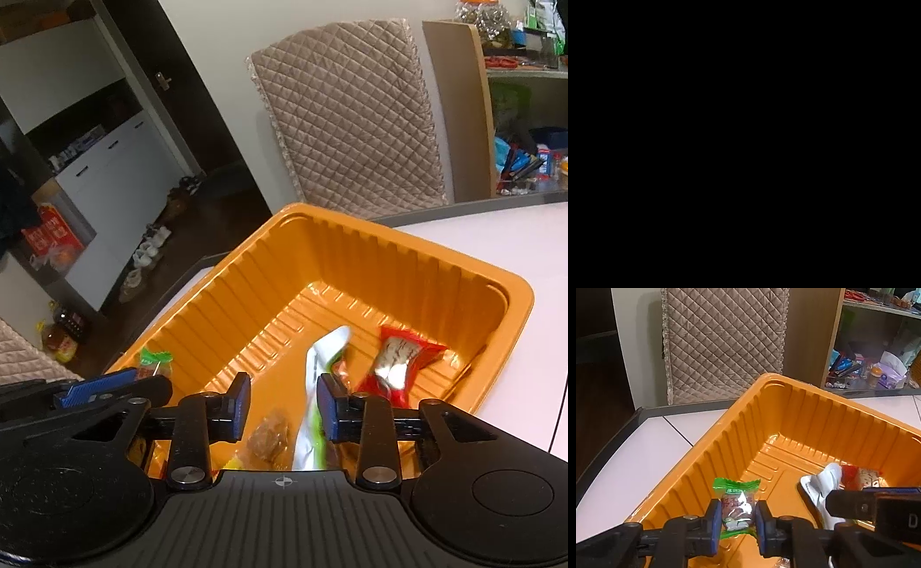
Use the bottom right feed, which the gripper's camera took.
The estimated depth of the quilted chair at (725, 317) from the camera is 847 mm.
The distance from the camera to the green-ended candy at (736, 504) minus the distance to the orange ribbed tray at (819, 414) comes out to -148 mm.
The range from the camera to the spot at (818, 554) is 73 mm.
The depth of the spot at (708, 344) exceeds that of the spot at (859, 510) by 765 mm.
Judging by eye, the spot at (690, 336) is 861 mm from the camera.
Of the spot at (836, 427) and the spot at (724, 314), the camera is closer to the spot at (836, 427).
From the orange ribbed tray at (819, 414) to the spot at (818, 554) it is 236 mm.
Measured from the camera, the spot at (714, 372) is 966 mm away.
